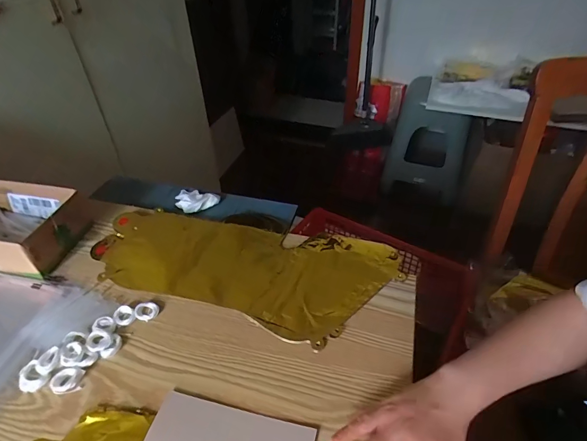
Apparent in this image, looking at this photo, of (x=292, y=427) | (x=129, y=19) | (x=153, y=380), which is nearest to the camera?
(x=292, y=427)

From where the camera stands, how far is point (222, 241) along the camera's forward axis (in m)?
0.557

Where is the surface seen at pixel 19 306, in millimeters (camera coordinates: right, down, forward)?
(-374, 118, 493)

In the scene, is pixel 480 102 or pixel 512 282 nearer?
pixel 512 282

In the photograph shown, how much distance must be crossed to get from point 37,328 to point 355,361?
0.405 meters

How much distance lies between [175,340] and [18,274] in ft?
0.913

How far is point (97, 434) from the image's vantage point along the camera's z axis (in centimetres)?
36.3

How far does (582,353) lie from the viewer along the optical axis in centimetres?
36.7

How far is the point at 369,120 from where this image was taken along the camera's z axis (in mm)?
2202

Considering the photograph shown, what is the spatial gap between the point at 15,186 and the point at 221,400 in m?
0.503

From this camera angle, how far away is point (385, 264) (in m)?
0.533

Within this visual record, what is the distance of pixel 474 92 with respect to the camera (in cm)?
182.2

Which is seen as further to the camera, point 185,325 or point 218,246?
point 218,246

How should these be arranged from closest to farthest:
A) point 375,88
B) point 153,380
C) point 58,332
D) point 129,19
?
point 153,380, point 58,332, point 129,19, point 375,88

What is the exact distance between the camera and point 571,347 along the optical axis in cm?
36.8

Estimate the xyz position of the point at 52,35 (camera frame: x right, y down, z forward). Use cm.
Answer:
(-52.6, -40.4, 78.8)

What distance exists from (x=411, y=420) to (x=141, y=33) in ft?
3.926

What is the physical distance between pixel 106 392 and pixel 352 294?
31.2 centimetres

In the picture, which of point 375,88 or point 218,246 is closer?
point 218,246

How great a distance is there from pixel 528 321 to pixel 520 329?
0.51 inches

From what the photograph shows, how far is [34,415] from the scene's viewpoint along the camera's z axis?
15.20 inches

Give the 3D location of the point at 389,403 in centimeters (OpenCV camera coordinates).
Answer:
(9.4, 18.0, 35.5)

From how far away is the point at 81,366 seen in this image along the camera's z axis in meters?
0.418
